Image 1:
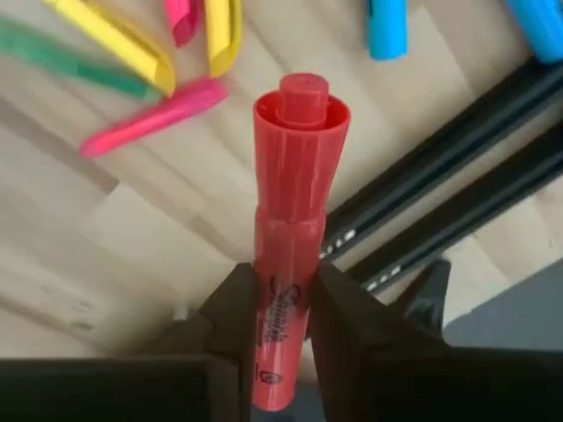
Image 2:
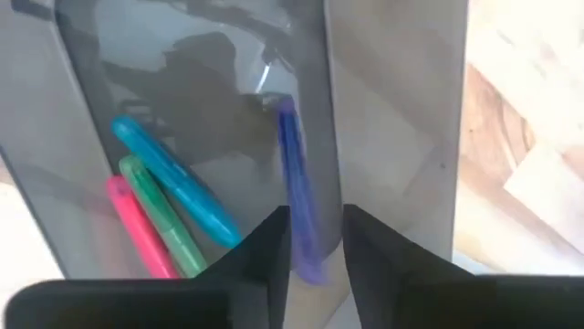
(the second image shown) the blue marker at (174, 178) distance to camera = 5.9 inches
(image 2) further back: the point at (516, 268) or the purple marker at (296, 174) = The point at (516, 268)
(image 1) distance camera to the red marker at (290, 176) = 3.1 inches
